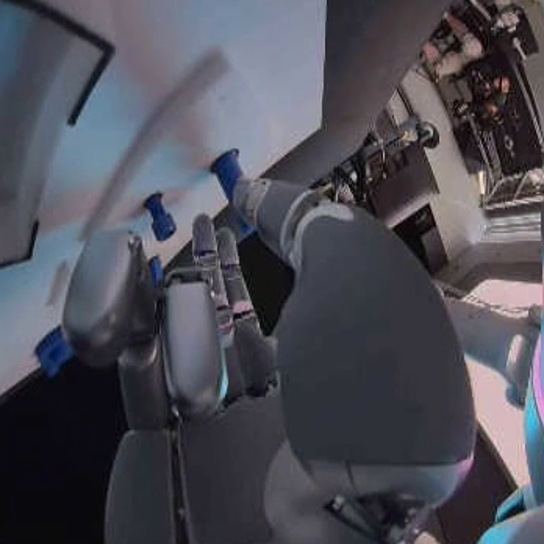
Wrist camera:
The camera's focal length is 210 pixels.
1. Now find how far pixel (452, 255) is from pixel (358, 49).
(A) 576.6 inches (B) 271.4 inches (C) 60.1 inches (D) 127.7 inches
D
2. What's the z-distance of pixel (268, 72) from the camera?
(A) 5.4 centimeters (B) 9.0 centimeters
B
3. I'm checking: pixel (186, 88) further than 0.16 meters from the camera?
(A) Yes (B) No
B
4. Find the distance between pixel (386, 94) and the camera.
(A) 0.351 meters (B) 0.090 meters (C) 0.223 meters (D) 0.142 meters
C
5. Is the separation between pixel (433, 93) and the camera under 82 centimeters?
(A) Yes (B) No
B
